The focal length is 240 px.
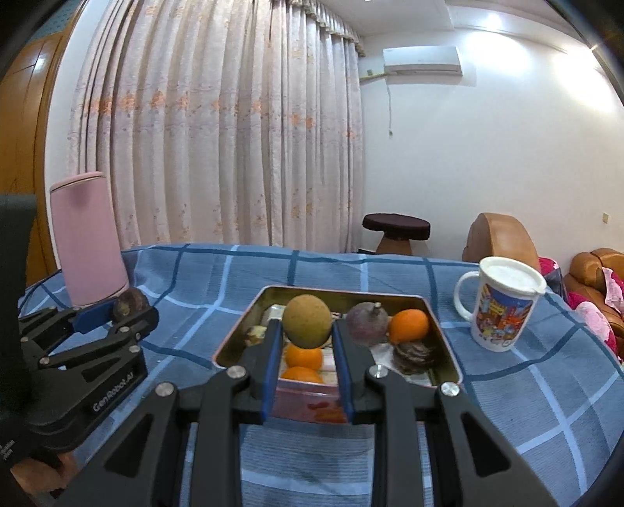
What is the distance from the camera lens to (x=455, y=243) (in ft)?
6.80

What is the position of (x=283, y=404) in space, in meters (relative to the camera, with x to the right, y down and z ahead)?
(-0.016, 0.105, 0.162)

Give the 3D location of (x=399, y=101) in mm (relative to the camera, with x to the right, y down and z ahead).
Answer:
(996, -1729, 1903)

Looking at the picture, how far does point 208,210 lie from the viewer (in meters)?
1.21

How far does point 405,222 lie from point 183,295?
1.97 meters

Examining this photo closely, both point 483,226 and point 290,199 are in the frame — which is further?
point 290,199

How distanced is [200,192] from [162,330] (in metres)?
1.08

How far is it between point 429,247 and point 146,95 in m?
2.65

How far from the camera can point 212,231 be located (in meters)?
1.26

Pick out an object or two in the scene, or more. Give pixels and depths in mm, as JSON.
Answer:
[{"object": "mug", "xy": [503, 304], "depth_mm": 194}, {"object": "purple fruit", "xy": [367, 324], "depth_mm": 233}, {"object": "round yellow-green fruit", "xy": [307, 320], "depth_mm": 114}, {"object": "tin", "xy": [445, 343], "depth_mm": 182}]

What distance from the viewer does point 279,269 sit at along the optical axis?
356 mm

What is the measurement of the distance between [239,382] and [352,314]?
0.19 m

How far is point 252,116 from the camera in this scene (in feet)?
3.88

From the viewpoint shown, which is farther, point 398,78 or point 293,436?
point 398,78

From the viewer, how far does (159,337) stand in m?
0.25

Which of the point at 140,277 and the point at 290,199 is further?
the point at 290,199

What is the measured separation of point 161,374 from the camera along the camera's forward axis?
0.641ft

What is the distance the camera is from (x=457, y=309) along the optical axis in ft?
0.90
